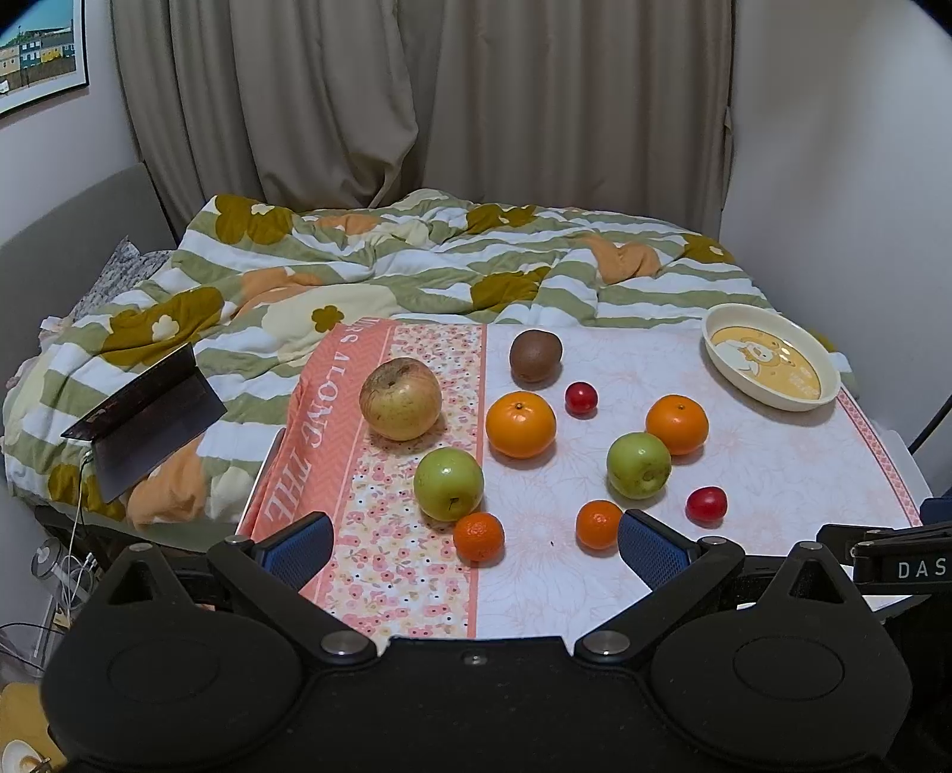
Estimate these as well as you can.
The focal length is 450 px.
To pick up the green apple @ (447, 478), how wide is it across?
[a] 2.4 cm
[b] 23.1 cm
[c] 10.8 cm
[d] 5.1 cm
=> d
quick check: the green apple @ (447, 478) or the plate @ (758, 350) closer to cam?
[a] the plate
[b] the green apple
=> b
